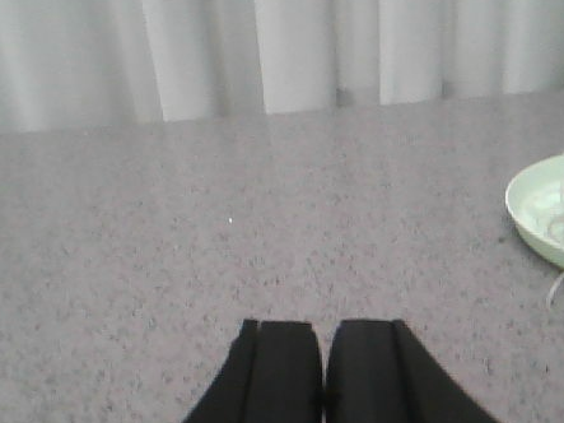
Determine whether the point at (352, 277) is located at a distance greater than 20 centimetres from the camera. Yes.
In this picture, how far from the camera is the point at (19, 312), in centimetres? 37.7 centimetres.
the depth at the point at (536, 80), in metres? 0.683 metres.
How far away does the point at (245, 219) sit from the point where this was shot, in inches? 18.0 inches.
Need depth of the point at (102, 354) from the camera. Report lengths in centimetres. 32.8 centimetres.
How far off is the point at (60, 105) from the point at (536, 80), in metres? 0.542 metres.
